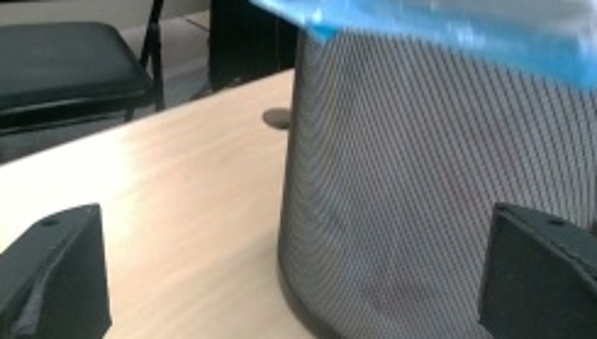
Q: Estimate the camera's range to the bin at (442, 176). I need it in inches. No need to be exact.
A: About 10 inches.
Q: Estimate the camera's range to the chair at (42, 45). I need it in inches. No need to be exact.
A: About 46 inches.
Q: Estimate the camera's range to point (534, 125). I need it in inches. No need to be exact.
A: About 9 inches.
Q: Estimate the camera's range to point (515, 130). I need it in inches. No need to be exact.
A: About 9 inches.
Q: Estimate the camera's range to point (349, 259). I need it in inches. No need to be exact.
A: About 13 inches.
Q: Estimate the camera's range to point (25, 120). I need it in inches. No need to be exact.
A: About 39 inches.
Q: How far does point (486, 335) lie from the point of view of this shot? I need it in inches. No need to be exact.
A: About 13 inches.
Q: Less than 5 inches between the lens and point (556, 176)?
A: No.
